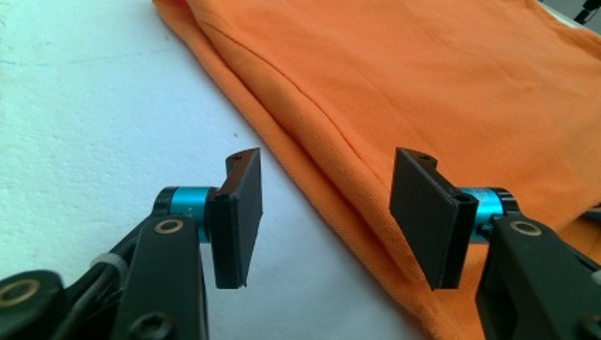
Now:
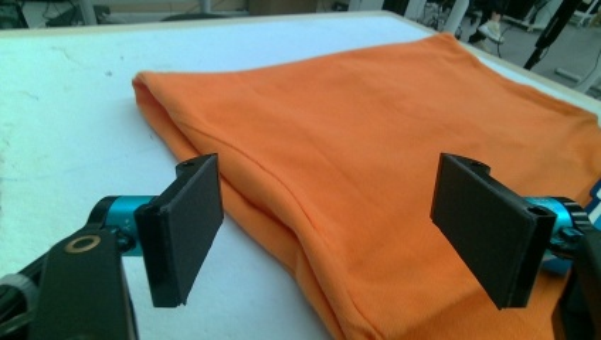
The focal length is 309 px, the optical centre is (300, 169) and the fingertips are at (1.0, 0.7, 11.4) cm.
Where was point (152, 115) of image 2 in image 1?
[171, 14]
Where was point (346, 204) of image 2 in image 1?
[391, 133]
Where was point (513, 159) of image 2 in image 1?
[571, 106]
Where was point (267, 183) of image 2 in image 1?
[303, 106]
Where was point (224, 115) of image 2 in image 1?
[256, 23]
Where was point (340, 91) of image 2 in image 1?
[383, 16]
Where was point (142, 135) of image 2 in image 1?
[157, 35]
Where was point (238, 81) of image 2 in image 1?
out of view
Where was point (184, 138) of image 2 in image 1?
[209, 42]
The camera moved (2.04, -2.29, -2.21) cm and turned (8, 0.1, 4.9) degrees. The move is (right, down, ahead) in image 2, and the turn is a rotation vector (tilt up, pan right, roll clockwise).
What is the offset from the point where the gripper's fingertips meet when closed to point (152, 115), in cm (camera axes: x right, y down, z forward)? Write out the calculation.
Match in image 1: (171, 14)
Lens distortion: small
With the camera's turn undone = (171, 14) rotated by (-8, -0.1, -4.9) degrees = (167, 75)
Shift in y = 75 - 115 = -40 px
Pixels from centre = 75 - 169 = -94 px
Depth = (focal length × move down - pixels from centre × move ahead) / shift = (309 × (-2.29) - (-94) × (-2.21)) / (-40) = (-707.61 - 207.74) / (-40) = -915.35 / (-40) = 22.9 cm
Right of the camera ≈ -11.1 cm
Down from the camera ≈ -4.1 cm
Offset = (right, down, depth) - fingertips = (-11.1, -4.1, 22.9) - (1.0, 0.7, 11.4) = (-12.1, -4.8, 11.5) cm
Would closing now pinch that exact spot? no
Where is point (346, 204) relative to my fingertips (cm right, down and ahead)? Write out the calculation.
Match in image 1: (391, 133)
Lens distortion: small
With the camera's turn undone = (391, 133) rotated by (-8, -0.1, -4.9) degrees = (388, 169)
Shift in x = 388 - 346 = 42 px
Pixels from centre = 388 - 300 = 88 px
Depth = (focal length × move right - pixels from centre × move ahead) / shift = (309 × 2.04 - 88 × (-2.21)) / 42 = (630.36 - (-194.48)) / 42 = 824.84 / 42 = 19.6 cm
Right of the camera = (x - centre x) × depth / focal length = (346 - 300) × 19.6 / 309 = 2.9 cm
Down from the camera = (y - centre y) × depth / focal length = (204 - 169) × 19.6 / 309 = 2.2 cm
Offset = (right, down, depth) - fingertips = (2.9, 2.2, 19.6) - (1.0, 0.7, 11.4) = (1.9, 1.5, 8.2) cm
Would closing now pinch that exact spot? no
